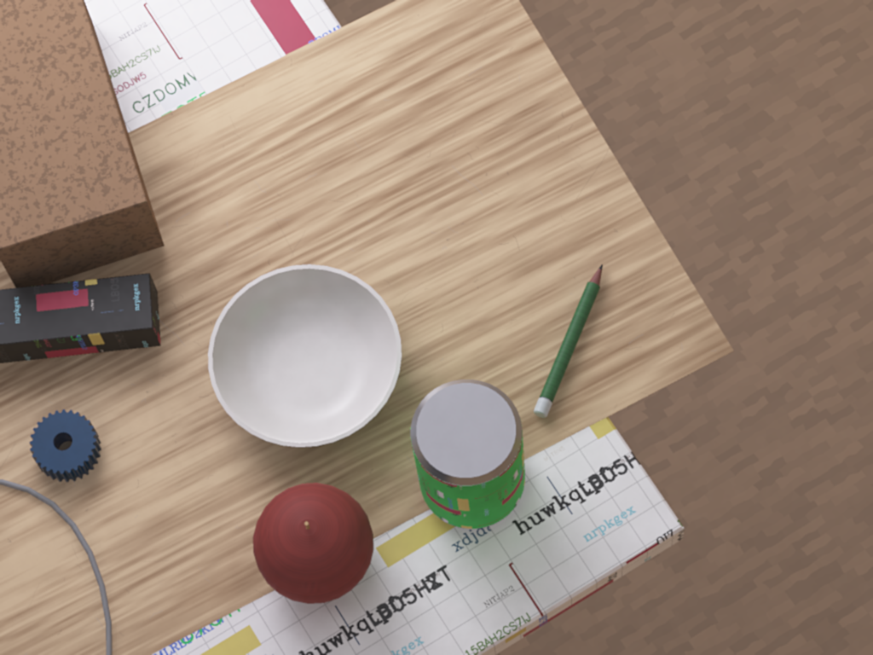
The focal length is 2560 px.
how far is the can at (469, 453) from the gear at (70, 457) in real life
[feet] Tell me briefly.
Answer:
About 1.0 feet.
Less than 2.8 feet from the camera: is that where the pen at (568, 345) is? Reply YES or NO.
Answer:
NO
How far off is the gear at (70, 457) from whoever took this picture (feet)? Tell me briefly.
Answer:
Looks like 5.9 feet.
